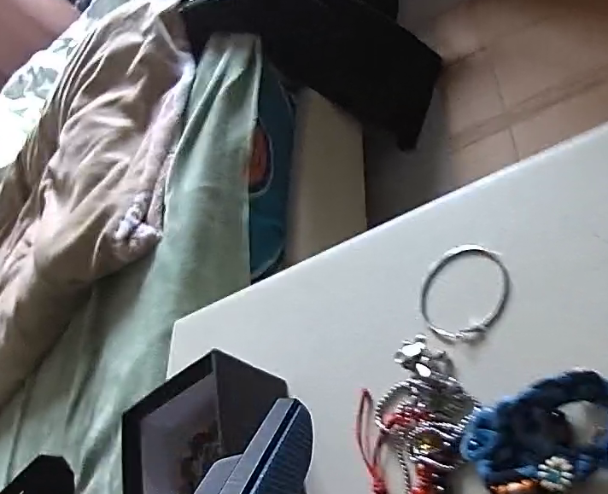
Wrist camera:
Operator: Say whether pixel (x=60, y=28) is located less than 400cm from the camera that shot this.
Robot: yes
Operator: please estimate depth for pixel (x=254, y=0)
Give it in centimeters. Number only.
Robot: 78.7
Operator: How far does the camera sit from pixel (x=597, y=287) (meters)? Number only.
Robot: 0.211
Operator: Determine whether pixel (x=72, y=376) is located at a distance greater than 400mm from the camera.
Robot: yes
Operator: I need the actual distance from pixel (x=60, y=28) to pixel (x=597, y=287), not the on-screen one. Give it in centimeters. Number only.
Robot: 199.4
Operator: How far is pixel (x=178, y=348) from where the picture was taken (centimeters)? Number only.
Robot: 42.9
